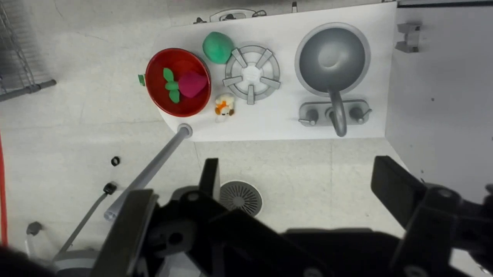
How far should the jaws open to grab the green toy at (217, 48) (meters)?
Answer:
around 0.067 m
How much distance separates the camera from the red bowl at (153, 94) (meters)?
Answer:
around 0.679 m
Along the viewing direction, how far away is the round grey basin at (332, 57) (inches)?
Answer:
around 25.1 in
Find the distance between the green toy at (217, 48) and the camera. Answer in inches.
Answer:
around 24.4 in
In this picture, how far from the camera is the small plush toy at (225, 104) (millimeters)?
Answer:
around 699 mm
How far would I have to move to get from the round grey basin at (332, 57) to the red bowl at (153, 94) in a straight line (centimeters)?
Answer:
around 42.6 cm
